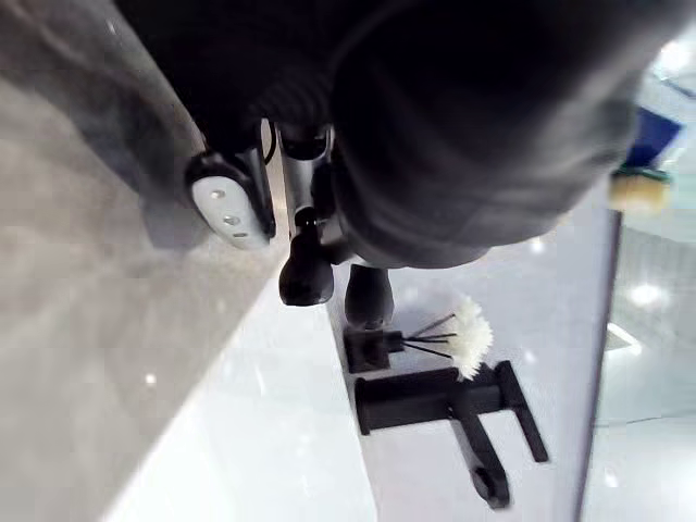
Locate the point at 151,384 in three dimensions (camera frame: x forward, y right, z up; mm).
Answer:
(76, -48, -26)

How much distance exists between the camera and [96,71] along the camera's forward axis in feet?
0.250

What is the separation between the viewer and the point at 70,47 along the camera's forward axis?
67 mm

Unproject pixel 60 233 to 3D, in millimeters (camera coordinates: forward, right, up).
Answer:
(65, -60, 8)

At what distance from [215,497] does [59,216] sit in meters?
0.094

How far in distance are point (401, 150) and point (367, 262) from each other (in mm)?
37

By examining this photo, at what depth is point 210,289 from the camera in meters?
0.115

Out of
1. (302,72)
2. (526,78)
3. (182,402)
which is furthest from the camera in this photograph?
(182,402)

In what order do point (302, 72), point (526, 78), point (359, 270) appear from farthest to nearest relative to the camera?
point (359, 270) → point (302, 72) → point (526, 78)

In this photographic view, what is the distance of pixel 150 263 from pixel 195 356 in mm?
29

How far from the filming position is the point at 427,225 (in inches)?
2.58

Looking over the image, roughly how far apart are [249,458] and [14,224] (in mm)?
112

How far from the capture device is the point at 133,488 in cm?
6.9

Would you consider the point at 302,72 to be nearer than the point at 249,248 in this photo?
Yes

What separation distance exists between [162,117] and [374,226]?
0.270ft

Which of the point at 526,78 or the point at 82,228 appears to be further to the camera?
the point at 82,228

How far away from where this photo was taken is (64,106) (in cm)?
7.0

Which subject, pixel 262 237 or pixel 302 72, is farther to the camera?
pixel 262 237

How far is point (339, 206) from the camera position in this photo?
0.250ft

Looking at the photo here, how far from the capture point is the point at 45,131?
0.061m

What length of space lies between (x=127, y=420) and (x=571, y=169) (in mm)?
97

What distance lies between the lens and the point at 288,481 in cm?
16.8

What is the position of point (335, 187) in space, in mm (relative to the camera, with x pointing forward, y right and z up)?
(74, -5, 19)
